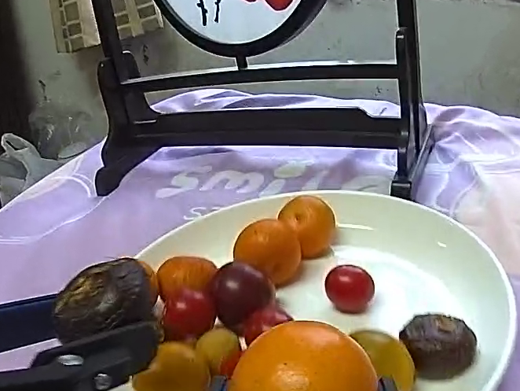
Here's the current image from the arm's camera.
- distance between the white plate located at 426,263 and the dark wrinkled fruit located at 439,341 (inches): 3.6
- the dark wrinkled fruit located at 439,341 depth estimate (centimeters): 24.1
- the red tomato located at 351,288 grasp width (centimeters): 3.0
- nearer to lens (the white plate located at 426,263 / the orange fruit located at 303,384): orange fruit
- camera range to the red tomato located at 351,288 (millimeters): 292
